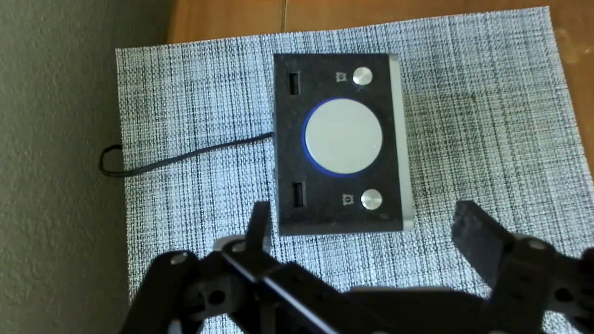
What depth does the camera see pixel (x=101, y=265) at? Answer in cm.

32.4cm.

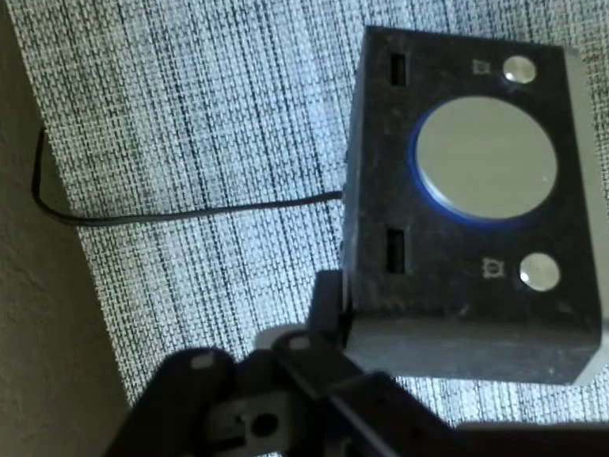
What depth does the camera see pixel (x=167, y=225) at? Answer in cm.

23.9cm.

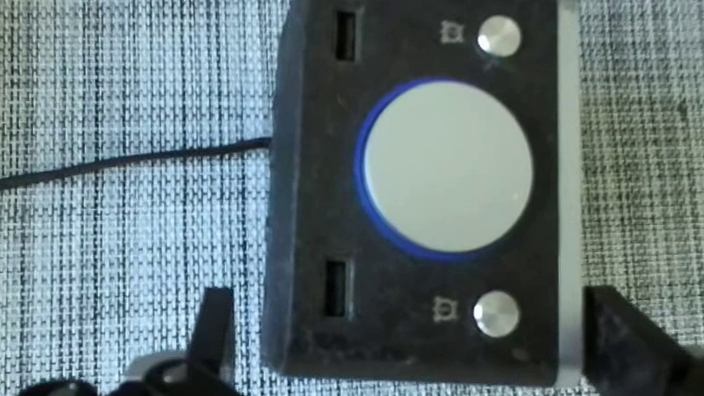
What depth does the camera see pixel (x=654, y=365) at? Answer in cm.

13.2cm.

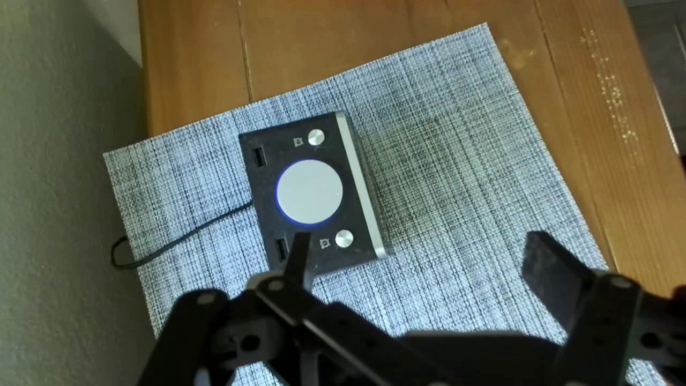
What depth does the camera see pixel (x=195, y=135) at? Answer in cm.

31.3cm.

